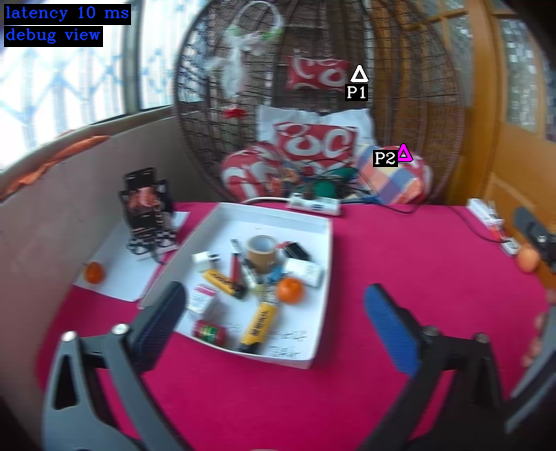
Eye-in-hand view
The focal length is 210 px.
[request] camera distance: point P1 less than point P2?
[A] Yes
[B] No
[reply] [B]
